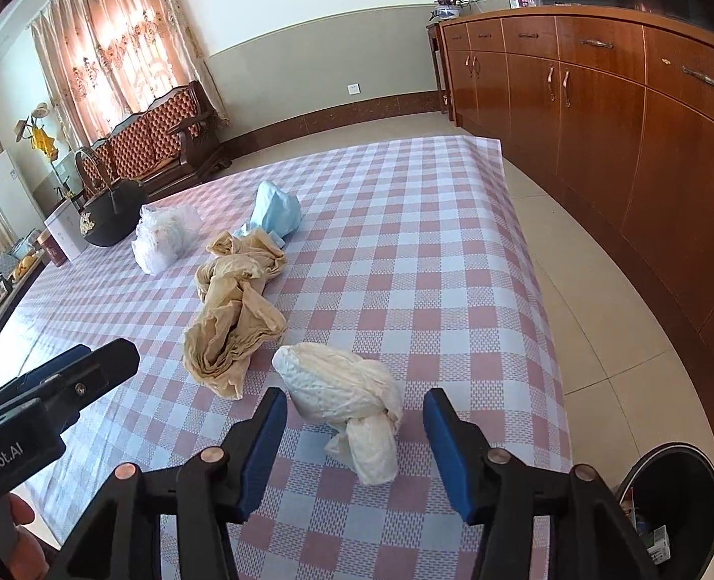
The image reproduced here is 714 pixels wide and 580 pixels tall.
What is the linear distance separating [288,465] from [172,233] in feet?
0.822

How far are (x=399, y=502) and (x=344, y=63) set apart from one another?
2606 millimetres

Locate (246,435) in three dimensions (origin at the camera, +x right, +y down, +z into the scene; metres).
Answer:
(-0.033, 0.043, 0.081)

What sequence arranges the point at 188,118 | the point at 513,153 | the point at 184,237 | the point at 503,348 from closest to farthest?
the point at 503,348 < the point at 184,237 < the point at 513,153 < the point at 188,118

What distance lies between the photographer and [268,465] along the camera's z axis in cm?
8.4

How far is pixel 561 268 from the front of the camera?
2.479 feet

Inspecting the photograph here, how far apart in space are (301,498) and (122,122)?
318.4cm

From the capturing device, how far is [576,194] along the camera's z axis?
839 millimetres

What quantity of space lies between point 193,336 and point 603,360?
76.6 centimetres

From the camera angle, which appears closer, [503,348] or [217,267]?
[503,348]

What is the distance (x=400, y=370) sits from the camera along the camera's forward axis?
138 mm

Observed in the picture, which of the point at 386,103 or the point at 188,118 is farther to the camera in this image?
the point at 386,103

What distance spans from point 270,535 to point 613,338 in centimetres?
80.8

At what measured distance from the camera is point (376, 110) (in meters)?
2.228

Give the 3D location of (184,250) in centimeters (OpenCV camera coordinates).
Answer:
(-17.7, -4.4, 28.5)

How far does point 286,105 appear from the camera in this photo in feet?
7.080

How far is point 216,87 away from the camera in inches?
77.08

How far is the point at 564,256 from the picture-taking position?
2.577 ft

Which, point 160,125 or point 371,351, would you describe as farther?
point 160,125

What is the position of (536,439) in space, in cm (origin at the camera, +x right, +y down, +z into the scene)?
(7.4, 5.9, 10.1)

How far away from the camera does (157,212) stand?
27.4 cm

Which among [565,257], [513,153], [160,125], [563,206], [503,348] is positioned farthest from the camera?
[160,125]

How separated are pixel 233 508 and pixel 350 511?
5.8cm
